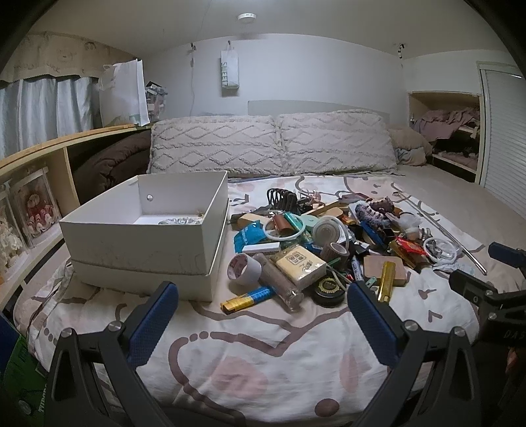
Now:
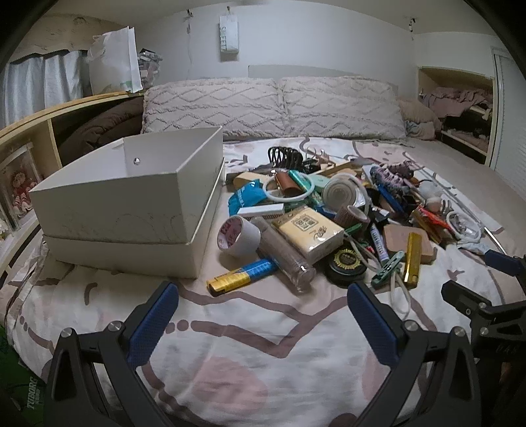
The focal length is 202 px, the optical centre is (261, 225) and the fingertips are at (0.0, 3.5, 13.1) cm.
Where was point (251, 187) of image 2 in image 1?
[253, 227]
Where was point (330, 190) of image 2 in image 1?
[318, 229]
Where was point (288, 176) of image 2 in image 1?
[283, 218]
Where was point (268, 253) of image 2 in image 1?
[267, 282]
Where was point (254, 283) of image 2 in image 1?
[257, 304]
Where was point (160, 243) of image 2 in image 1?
[184, 274]
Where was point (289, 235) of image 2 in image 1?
[284, 268]
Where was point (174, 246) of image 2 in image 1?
[195, 276]
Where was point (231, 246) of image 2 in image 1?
[238, 277]
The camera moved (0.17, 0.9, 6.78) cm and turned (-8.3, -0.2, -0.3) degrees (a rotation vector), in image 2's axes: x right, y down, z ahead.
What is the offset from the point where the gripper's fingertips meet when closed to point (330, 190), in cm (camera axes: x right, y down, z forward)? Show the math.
Same point in image 1: (318, 229)
Lens distortion: too large to triangulate
Estimated depth ≈ 27.9 cm
Right of the camera ≈ 10.1 cm
Down from the camera ≈ -5.1 cm
From the fingertips = (right, down, depth) − fingertips = (10.1, -5.1, 27.9) − (0.0, 3.5, 13.1) = (10.1, -8.6, 14.8) cm
Is that point where the fingertips would close? no
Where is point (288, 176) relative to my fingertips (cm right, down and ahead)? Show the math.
Same point in image 1: (283, 218)
Lens distortion: too large to triangulate
Estimated depth ≈ 31.7 cm
Right of the camera ≈ 4.4 cm
Down from the camera ≈ -7.8 cm
From the fingertips = (right, down, depth) − fingertips = (4.4, -7.8, 31.7) − (0.0, 3.5, 13.1) = (4.4, -11.3, 18.6) cm
Is that point where the fingertips would close? no
